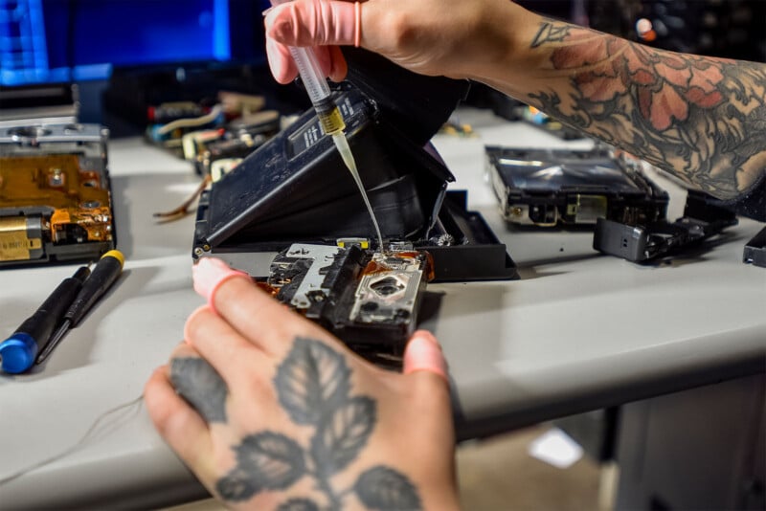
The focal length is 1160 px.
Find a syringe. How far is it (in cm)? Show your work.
Pixel: (329, 115)
Opposite edges: (278, 0), (381, 249)
Size in the image = sqrt((381 - 278)**2 + (249 - 0)**2) = 269 px
True size ~ 11.9 cm
Depth = focal length * true size / size in the image = 1160 * 11.9 / 269 = 51.3 cm
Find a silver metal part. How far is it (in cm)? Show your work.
Pixel: (388, 290)
Opposite edges: (362, 322), (416, 257)
Size in the image = sqrt((416 - 362)**2 + (322 - 257)**2) = 85 px
True size ~ 3.5 cm
Depth = focal length * true size / size in the image = 1160 * 3.5 / 85 = 47.8 cm
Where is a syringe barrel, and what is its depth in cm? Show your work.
Pixel: (312, 78)
Opposite edges: (299, 47), (327, 112)
Size in the image = sqrt((327 - 299)**2 + (112 - 47)**2) = 71 px
True size ~ 3.1 cm
Depth = focal length * true size / size in the image = 1160 * 3.1 / 71 = 50.6 cm
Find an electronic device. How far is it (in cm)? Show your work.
Pixel: (336, 220)
Opposite edges: (195, 257), (465, 88)
Size in the image = sqrt((465 - 195)**2 + (257 - 88)**2) = 319 px
True size ~ 14.4 cm
Depth = focal length * true size / size in the image = 1160 * 14.4 / 319 = 52.4 cm
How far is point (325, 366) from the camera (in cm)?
42.2
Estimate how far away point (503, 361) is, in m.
0.46
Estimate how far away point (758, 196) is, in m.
0.55
